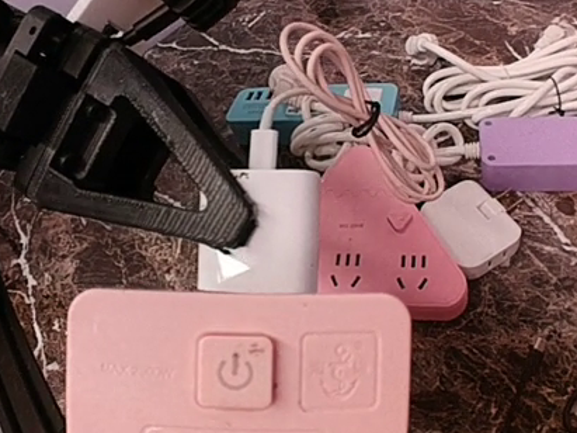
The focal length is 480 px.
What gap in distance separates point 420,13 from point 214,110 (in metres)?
0.27

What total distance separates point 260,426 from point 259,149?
0.11m

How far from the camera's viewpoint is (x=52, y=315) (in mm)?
387

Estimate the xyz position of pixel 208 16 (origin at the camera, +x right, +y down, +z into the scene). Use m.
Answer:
(-0.032, -0.084, 0.187)

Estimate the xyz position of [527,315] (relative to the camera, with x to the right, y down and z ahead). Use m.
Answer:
(0.152, 0.062, 0.277)

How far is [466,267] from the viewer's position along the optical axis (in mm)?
294

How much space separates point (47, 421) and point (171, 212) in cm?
27.0

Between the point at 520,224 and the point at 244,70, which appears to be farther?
the point at 244,70

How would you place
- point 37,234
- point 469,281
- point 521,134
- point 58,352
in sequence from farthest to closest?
point 37,234
point 58,352
point 521,134
point 469,281

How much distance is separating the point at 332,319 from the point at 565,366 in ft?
0.81

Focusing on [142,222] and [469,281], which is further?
[469,281]

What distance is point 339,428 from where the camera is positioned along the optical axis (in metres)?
0.07

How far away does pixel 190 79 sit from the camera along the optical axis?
56.7 centimetres

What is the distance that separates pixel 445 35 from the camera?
478mm

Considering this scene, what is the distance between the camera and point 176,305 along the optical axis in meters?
0.08

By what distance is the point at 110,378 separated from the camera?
73 mm

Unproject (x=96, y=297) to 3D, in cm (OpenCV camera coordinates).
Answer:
(-3.2, 1.4, 7.6)

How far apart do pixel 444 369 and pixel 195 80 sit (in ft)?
1.44

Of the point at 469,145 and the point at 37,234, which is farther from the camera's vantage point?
the point at 37,234

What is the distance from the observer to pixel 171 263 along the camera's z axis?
38.9cm

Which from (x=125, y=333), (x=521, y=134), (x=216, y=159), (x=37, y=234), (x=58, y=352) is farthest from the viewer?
(x=37, y=234)

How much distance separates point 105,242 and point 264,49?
0.985 ft

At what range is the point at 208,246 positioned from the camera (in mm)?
165
